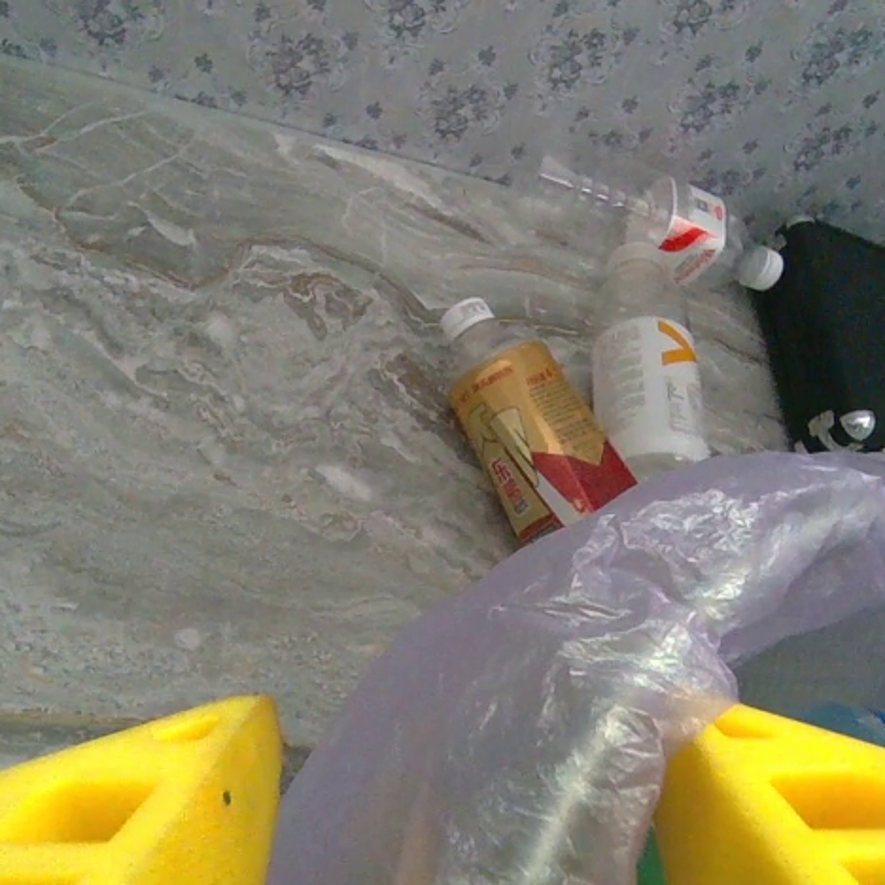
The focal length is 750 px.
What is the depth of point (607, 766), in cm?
7.7
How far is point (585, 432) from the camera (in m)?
0.40
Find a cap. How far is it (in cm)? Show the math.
Pixel: (469, 311)
Edges: (443, 328), (486, 304)
Size in pixels = sqrt((486 - 443)^2 + (328 - 304)^2) = 49 px
Real size ≈ 2.9 cm
Depth = focal length * real size / size in pixels = 750 * 2.9 / 49 = 44.4 cm
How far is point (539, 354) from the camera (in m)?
0.41
